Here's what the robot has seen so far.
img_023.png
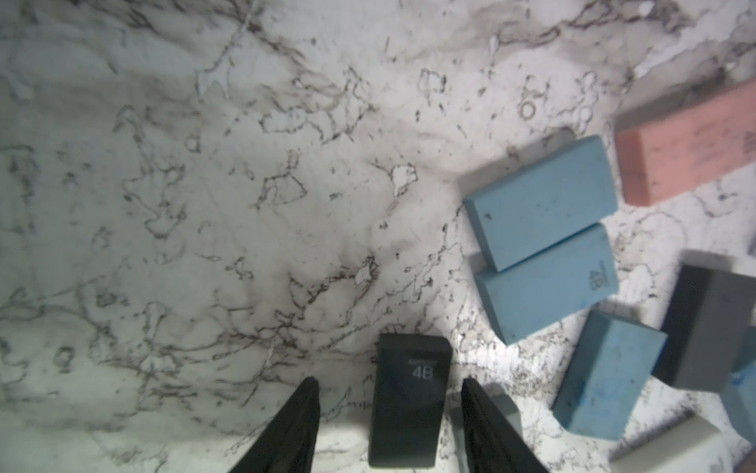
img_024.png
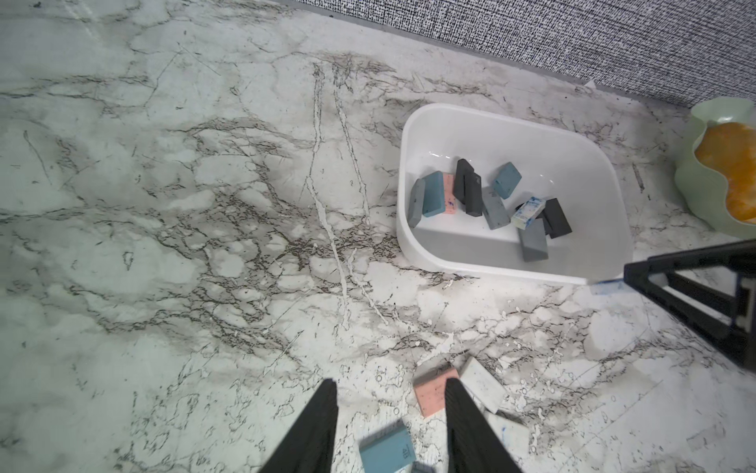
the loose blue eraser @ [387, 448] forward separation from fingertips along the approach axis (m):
0.062
